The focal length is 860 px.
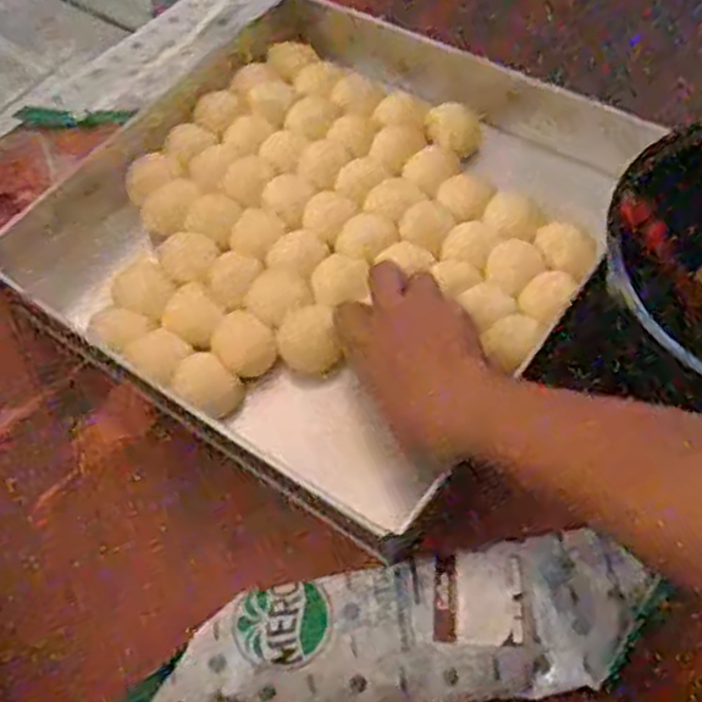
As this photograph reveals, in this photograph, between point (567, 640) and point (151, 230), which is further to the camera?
point (151, 230)

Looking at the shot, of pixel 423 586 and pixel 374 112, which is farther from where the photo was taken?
pixel 374 112

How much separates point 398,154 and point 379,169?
0.04 meters

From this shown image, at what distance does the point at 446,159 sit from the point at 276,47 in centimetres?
21.4

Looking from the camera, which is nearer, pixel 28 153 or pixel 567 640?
pixel 567 640

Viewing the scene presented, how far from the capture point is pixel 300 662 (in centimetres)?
52.5

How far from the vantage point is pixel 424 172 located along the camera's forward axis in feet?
2.47

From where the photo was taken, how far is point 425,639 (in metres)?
0.53

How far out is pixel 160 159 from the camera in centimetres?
76.3

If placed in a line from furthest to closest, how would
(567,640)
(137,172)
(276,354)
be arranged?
(137,172), (276,354), (567,640)

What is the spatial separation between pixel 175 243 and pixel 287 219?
9.6 cm

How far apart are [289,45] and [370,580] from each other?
531mm

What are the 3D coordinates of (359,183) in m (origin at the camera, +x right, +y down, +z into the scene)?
(0.007, -0.144, 0.733)

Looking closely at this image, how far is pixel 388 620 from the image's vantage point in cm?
53.3

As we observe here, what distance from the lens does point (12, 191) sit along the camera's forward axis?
0.74 metres

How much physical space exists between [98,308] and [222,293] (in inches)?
3.83

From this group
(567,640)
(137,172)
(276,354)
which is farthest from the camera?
(137,172)

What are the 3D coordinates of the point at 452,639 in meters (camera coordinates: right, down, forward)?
(0.062, 0.176, 0.525)

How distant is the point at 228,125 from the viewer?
77.5 centimetres

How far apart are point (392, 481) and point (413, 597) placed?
0.09 m

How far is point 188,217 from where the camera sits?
0.72 meters

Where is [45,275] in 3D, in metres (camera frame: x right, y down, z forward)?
(-0.240, -0.060, 0.673)

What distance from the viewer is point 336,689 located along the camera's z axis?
1.707 ft
